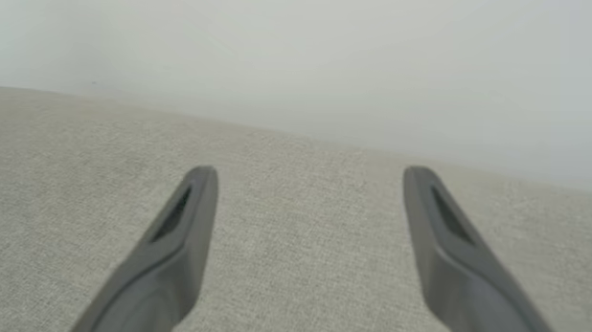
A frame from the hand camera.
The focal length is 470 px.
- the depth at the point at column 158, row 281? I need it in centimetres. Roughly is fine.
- approximately 8 centimetres
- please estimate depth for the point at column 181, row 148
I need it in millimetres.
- approximately 415 millimetres
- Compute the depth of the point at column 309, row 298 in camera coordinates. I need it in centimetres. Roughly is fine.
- approximately 26 centimetres
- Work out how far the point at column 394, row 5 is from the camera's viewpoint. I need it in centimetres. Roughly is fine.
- approximately 48 centimetres
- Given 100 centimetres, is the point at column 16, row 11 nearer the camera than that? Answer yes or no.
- yes
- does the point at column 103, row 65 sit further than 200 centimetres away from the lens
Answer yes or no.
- no
